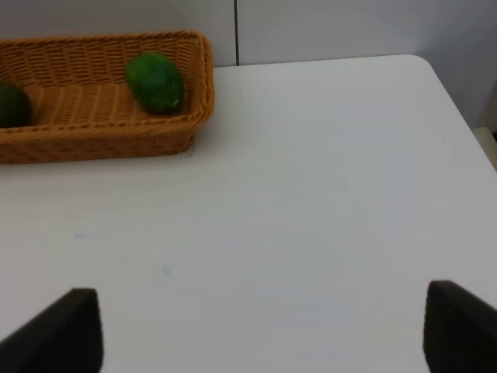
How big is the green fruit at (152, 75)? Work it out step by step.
Physical size ≈ 7.8 cm
Edge pixels: (141, 53), (170, 112)
Size in pixels = √((170 − 141)² + (112 − 53)²) = 66 px
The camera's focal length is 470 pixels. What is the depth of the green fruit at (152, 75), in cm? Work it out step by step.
Distance = focal length × physical size / size in pixels = 470 × 7.8 / 66 = 55.5 cm
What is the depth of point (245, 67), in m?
0.679
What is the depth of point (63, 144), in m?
0.506
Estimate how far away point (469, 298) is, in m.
0.106
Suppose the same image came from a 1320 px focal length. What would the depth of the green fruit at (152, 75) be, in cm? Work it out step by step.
Distance = focal length × physical size / size in pixels = 1320 × 7.8 / 66 = 156.0 cm
